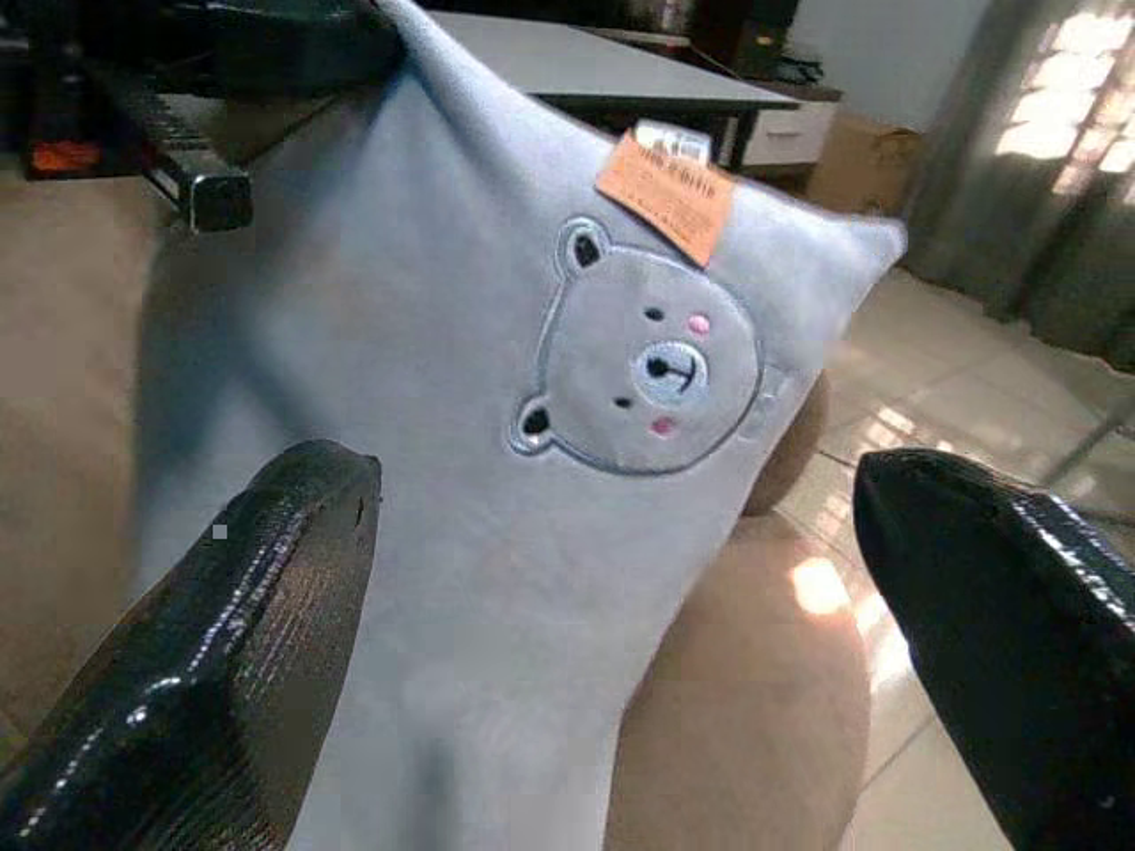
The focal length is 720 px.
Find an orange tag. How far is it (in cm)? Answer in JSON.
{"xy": [665, 174], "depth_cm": 22.7}
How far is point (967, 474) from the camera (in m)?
0.085
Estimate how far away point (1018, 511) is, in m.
0.075
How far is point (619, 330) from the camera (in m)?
0.225
